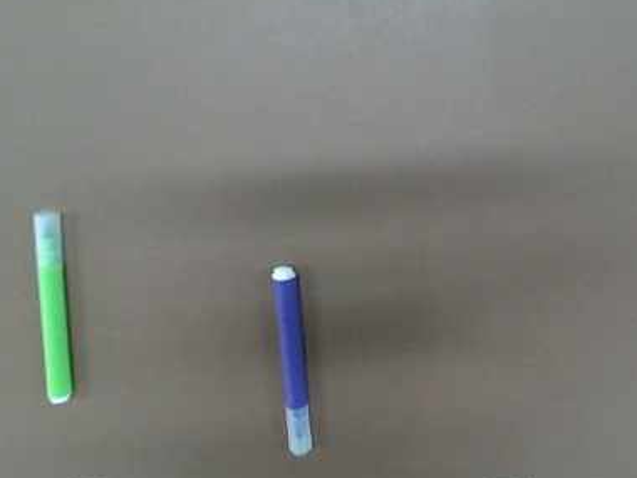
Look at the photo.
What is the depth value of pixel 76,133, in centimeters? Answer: 40.2 cm
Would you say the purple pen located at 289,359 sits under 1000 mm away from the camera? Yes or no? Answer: yes
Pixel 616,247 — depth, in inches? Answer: 15.5 in
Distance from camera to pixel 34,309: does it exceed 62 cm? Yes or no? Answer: no
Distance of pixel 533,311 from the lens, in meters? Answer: 0.408 m
